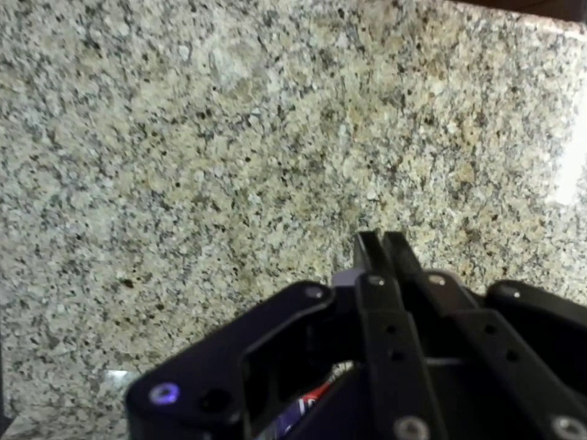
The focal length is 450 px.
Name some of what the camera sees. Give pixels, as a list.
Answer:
- bottle label [301, 413]

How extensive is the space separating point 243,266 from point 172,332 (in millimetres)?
110

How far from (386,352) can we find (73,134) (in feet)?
1.411

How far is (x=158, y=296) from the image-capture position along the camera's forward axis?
19.14 inches

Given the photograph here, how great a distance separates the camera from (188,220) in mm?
466

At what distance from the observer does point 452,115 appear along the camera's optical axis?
0.453 m

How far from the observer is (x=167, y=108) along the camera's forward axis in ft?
1.426

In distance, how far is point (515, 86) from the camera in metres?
0.449

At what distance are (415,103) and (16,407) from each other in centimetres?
54.7

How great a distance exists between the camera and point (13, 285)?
473 mm

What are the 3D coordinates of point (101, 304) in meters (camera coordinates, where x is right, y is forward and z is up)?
(-0.206, 0.485, -0.090)

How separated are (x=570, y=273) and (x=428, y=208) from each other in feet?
0.628

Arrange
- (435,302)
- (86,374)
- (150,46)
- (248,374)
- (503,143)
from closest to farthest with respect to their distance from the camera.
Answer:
(248,374) → (435,302) → (150,46) → (503,143) → (86,374)

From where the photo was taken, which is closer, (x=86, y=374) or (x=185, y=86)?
(x=185, y=86)

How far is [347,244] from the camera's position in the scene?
1.587ft

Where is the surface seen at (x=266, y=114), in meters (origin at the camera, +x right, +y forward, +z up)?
(-0.027, 0.442, 0.104)

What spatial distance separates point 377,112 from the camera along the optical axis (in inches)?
17.63
